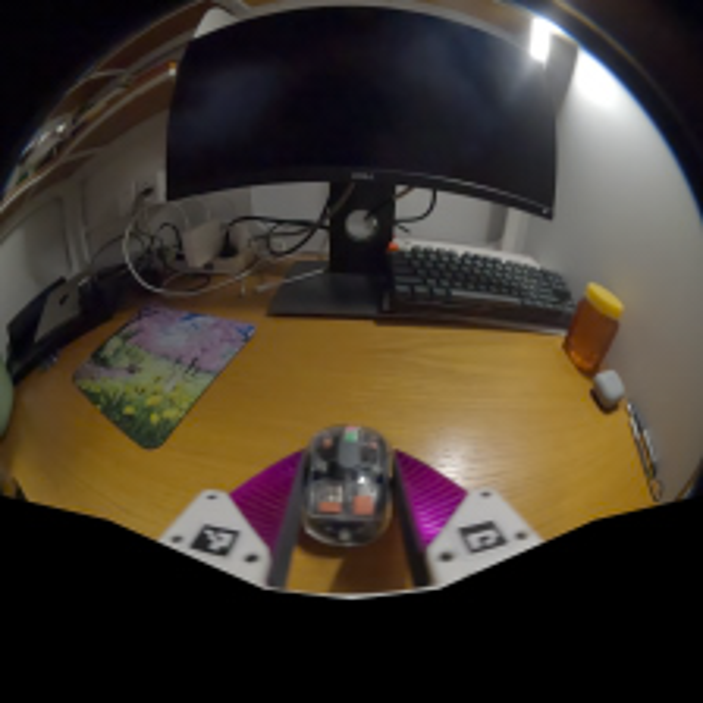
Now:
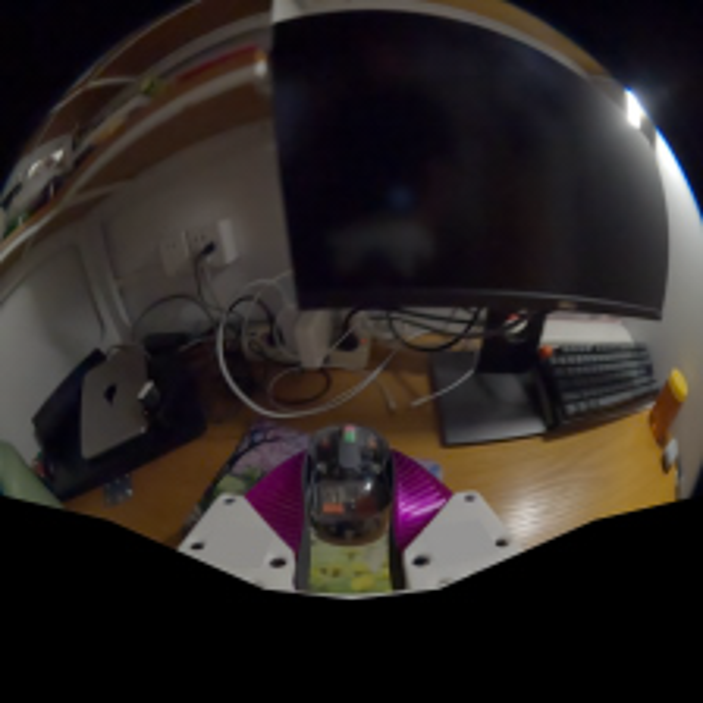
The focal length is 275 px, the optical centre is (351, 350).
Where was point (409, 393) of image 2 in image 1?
[259, 282]
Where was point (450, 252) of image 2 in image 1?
[250, 149]
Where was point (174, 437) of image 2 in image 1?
[93, 317]
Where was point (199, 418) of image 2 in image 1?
[112, 305]
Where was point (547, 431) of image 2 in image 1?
[379, 315]
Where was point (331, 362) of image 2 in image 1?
[214, 269]
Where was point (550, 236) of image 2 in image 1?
[336, 125]
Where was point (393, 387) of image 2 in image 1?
[252, 282]
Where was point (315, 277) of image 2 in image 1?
[176, 179]
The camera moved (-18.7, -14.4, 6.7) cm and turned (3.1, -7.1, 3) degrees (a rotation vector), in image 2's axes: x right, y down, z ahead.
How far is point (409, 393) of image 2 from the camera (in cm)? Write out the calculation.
In image 1: (259, 282)
Lens distortion: small
With the camera's turn undone = (259, 282) rotated by (-3.1, 7.1, -3) degrees = (293, 303)
Shift in x = 293 - 409 = -116 px
Pixels from centre = 293 - 351 = -58 px
Depth = (focal length * move right - pixels from centre * move ahead) / shift = (275 * (-18.7) - (-58) * 6.7) / (-116) = (-5142.5 - (-388.6)) / (-116) = -4753.9 / (-116) = 41.0 cm
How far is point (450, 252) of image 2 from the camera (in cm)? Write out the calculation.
In image 1: (250, 149)
Lens distortion: too large to triangulate
Estimated depth: about 21.3 cm
